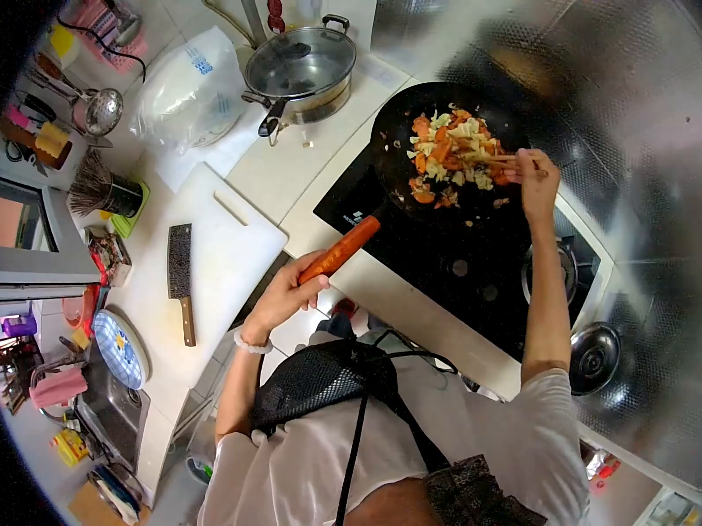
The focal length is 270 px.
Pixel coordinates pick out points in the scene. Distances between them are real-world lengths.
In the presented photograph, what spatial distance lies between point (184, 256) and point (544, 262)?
71.4 cm

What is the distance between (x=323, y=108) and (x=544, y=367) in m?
0.649

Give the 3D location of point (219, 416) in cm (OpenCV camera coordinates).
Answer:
(-20.9, 22.9, 32.6)

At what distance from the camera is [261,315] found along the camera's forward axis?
34.0 centimetres

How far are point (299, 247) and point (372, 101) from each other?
394 mm

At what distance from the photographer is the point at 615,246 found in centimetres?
54.9

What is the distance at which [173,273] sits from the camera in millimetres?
549

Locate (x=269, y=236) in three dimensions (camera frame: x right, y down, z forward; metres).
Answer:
(-0.176, -0.057, 0.562)

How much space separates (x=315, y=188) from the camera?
22.30 inches

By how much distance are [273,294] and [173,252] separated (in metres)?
0.401

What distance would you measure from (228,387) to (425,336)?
0.393 meters

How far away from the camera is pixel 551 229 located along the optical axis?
0.984ft

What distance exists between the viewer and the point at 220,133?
531mm

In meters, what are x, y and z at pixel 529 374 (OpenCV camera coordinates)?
(0.250, 0.163, 0.297)

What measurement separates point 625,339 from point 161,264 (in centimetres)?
119.2

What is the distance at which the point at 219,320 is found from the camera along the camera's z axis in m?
0.550

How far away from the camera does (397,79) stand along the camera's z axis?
58.0 cm

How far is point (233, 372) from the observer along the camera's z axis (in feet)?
1.080
